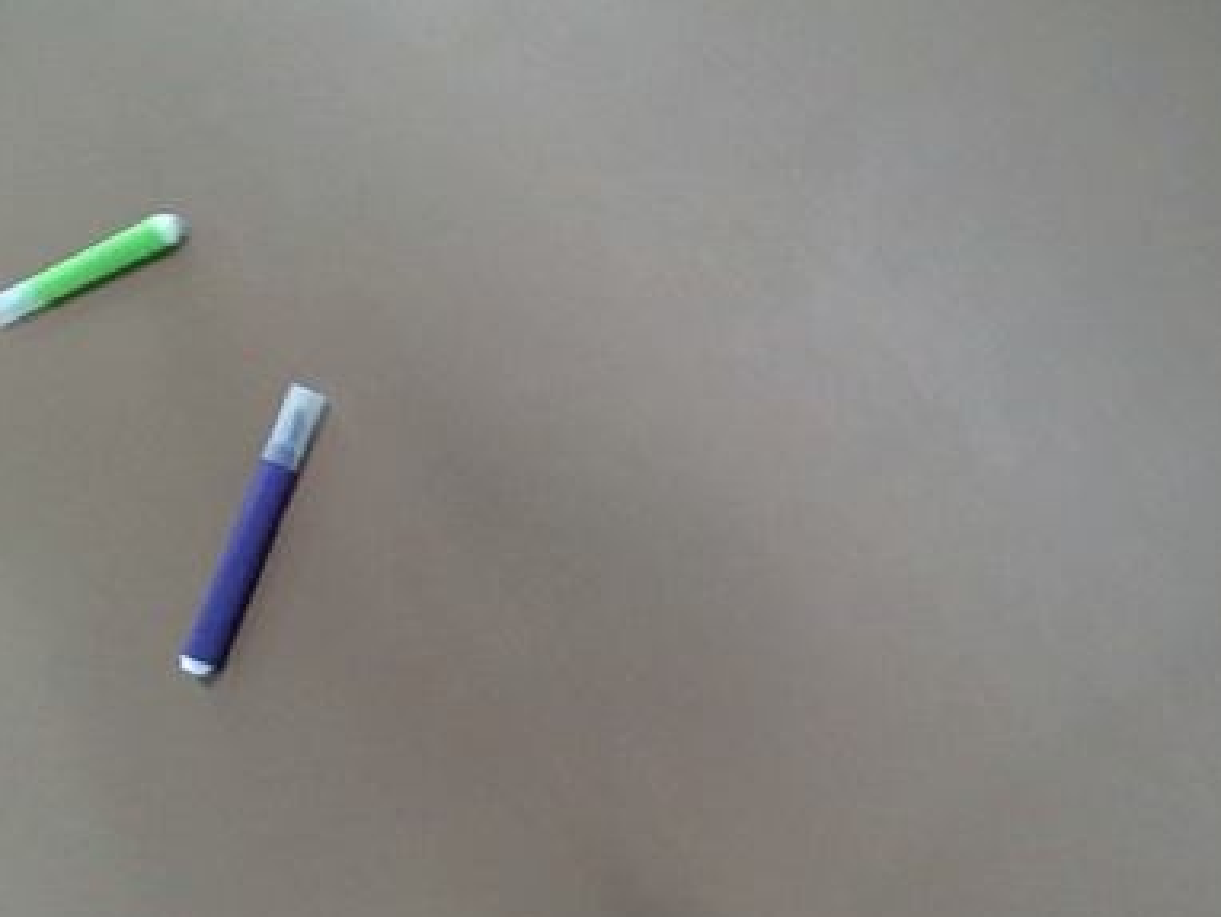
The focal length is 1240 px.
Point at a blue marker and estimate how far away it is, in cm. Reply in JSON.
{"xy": [305, 407], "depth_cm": 53.5}
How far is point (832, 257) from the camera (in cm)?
43.8
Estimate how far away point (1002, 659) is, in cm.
37.9
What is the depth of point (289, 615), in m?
0.521
